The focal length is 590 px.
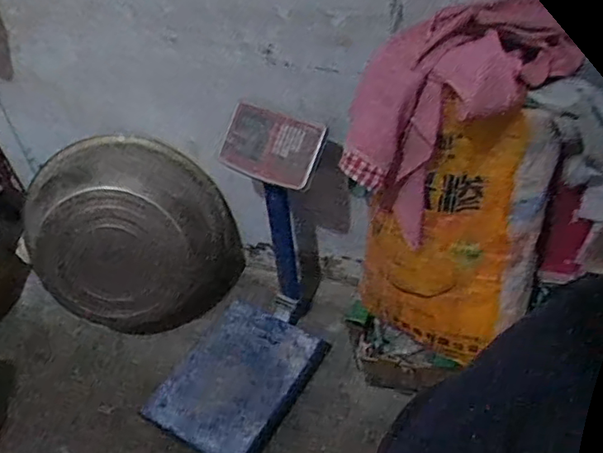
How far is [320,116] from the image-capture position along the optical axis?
4.954 ft

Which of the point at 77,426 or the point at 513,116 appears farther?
the point at 77,426

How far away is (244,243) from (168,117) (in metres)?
0.436

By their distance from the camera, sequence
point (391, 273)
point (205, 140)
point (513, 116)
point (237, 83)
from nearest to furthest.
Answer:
point (513, 116)
point (391, 273)
point (237, 83)
point (205, 140)

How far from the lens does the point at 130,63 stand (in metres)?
1.495

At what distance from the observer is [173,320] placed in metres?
1.766

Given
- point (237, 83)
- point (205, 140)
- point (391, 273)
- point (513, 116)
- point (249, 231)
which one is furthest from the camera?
point (249, 231)

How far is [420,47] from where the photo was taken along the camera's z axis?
98.4cm

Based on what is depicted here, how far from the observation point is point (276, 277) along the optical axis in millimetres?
1801

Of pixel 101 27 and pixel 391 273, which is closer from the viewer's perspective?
pixel 391 273

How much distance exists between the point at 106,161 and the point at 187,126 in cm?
22.9

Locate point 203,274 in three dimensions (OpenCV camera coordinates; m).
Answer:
(-0.281, 0.136, 1.706)

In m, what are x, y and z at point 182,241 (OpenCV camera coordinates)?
(-0.325, 0.042, 1.618)

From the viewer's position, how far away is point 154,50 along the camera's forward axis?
141.2 centimetres

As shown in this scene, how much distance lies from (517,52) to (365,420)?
0.943 m

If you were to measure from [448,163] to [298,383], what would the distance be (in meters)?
0.758

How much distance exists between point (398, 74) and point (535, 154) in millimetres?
279

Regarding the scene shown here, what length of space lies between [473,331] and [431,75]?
1.706 ft

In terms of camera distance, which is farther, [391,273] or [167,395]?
[167,395]

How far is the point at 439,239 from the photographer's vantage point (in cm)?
109.9

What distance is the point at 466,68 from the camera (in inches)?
37.98

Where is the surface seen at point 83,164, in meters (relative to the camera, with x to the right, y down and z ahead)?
(-0.566, -0.161, 1.537)

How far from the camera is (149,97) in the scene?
1.557 m
